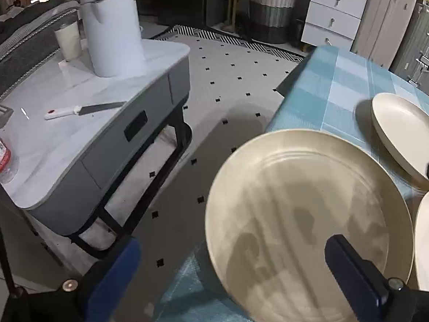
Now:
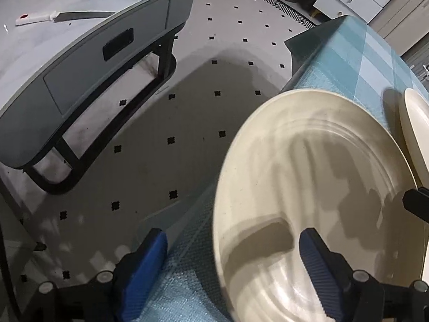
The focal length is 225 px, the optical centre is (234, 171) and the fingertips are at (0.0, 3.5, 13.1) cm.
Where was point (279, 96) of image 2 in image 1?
[246, 144]
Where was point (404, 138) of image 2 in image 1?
[383, 140]
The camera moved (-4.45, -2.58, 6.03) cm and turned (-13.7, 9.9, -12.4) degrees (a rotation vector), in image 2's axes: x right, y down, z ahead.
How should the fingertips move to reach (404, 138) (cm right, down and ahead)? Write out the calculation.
In image 1: (383, 140)
Lens distortion: too large to triangulate
Estimated depth ~ 23.3 cm
Right of the camera ~ 22.5 cm
Down from the camera ~ -4.3 cm
From the fingertips = (right, down, depth) - fingertips = (22.5, -4.3, 23.3) - (0.0, 3.5, 13.1) = (22.5, -7.8, 10.2) cm
Between the fingers? no
